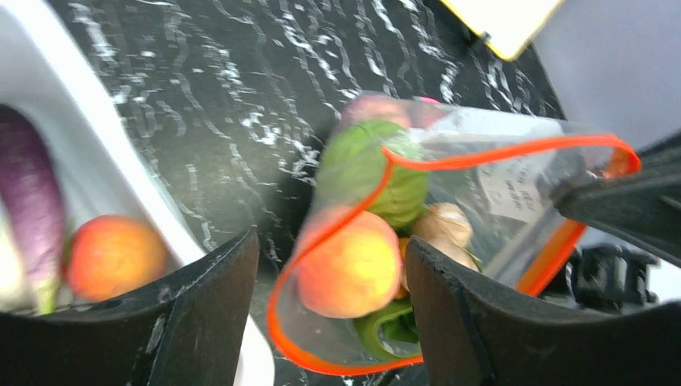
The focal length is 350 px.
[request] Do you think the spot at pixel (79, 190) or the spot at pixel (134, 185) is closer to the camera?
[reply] the spot at pixel (134, 185)
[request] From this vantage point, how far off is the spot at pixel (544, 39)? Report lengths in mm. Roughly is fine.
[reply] 639 millimetres
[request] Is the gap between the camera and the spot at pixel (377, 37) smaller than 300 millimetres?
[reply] nope
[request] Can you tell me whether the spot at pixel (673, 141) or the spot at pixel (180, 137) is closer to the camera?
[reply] the spot at pixel (673, 141)
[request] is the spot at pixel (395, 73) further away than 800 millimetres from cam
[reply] nope
